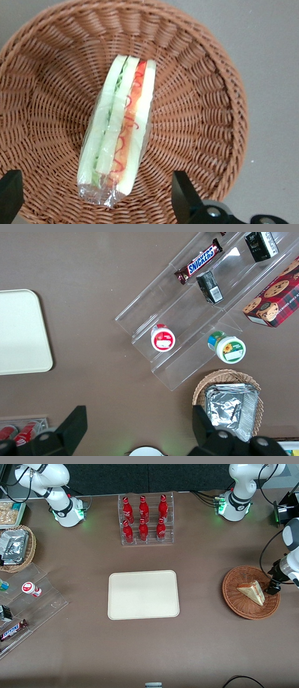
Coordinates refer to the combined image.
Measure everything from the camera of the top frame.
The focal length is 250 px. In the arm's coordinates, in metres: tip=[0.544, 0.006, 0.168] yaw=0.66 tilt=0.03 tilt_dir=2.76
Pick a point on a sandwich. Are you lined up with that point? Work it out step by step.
Sandwich: at (120, 128)
Spot straight below the gripper: (104, 144)
Error right in the image ≈ 0.013 m
Error up in the image ≈ 0.010 m
Image right, in the arm's axes = (cos(yaw), sin(yaw)) = (cos(0.66), sin(0.66)) = (0.790, 0.613)
Image up, in the arm's axes = (-sin(yaw), cos(yaw)) = (-0.613, 0.790)
Move = error right × image right + error up × image up = 0.013 × (0.790, 0.613) + 0.010 × (-0.613, 0.790) = (0.004, 0.016) m
New position = tip + move = (0.544, 0.006) + (0.004, 0.016) = (0.548, 0.022) m
Distance to move = √(0.004² + 0.016²) = 0.016 m
Lined up (within 0.02 m)? 0.016 < 0.02, so yes
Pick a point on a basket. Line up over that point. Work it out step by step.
Basket: at (38, 95)
Spot straight below the gripper: (104, 144)
Error right in the image ≈ -0.089 m
Error up in the image ≈ 0.029 m
Image right, in the arm's axes = (cos(yaw), sin(yaw)) = (cos(0.66), sin(0.66)) = (0.790, 0.613)
Image up, in the arm's axes = (-sin(yaw), cos(yaw)) = (-0.613, 0.790)
Move = error right × image right + error up × image up = -0.089 × (0.790, 0.613) + 0.029 × (-0.613, 0.790) = (-0.088, -0.032) m
New position = tip + move = (0.544, 0.006) + (-0.088, -0.032) = (0.456, -0.026) m
Distance to move = √((-0.088)² + (-0.032)²) = 0.094 m
Lined up already (within 0.02 m)? 0.094 ≥ 0.02, so no
